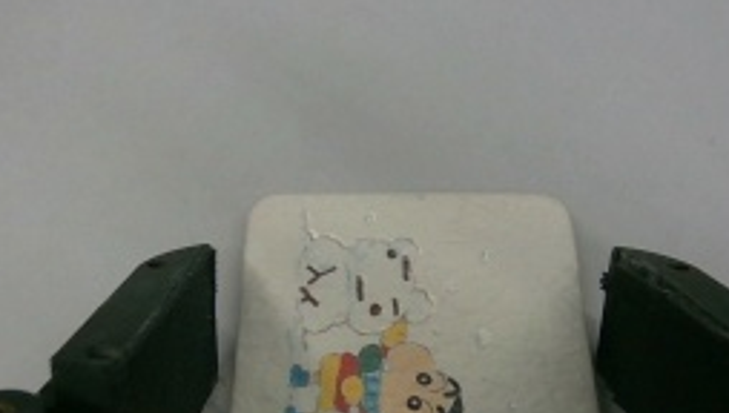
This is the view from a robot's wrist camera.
1. Can you tell me which is farther away, the surface at 185,276 or the surface at 173,170?
surface at 173,170
2. What distance is there between the surface at 314,216 and the surface at 463,176? Measure in meters.
0.031
3. Which is farther out, the surface at 55,282 or the surface at 121,380?
surface at 55,282
4. How far is the surface at 607,176 located from the surface at 185,276? Measure in meters.
0.083
5. So how far away from us is the surface at 463,176 in this picture? Measure in meters.
0.122
